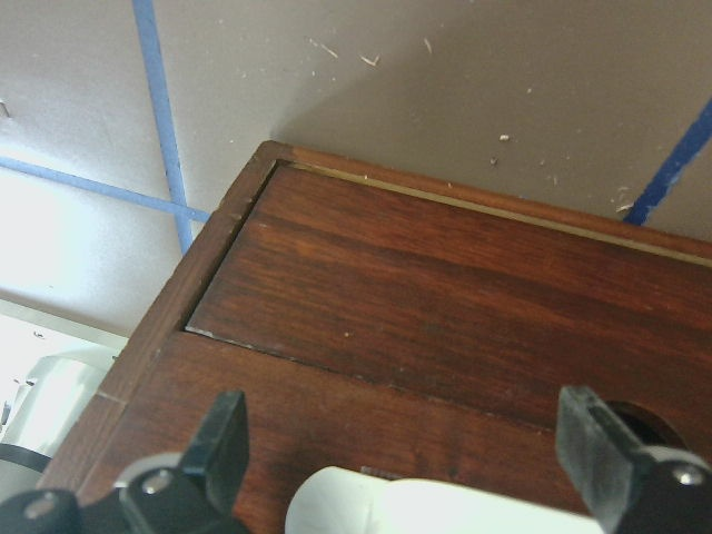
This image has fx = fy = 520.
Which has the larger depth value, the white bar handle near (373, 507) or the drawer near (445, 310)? The drawer.
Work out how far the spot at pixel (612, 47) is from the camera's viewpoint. Approximately 191 mm.
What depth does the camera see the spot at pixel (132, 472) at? About 98 mm from the camera.
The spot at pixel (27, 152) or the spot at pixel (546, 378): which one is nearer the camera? Closer: the spot at pixel (546, 378)
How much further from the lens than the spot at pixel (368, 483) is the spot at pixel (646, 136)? The spot at pixel (646, 136) is 55 mm farther back.
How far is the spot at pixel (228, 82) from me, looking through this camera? About 245 mm.
